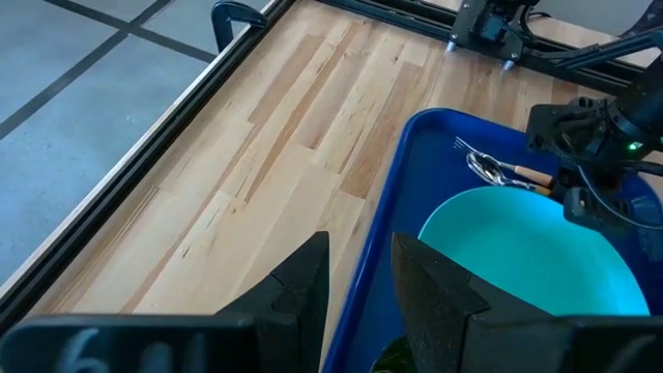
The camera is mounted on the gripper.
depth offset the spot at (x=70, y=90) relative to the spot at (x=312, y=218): 124 cm
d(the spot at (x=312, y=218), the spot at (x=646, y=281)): 42 cm
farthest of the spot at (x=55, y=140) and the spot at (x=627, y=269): The spot at (x=55, y=140)
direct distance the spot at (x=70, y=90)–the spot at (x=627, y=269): 218 cm
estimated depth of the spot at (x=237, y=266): 39 cm
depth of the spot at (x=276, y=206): 43 cm
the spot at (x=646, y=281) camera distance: 41 cm
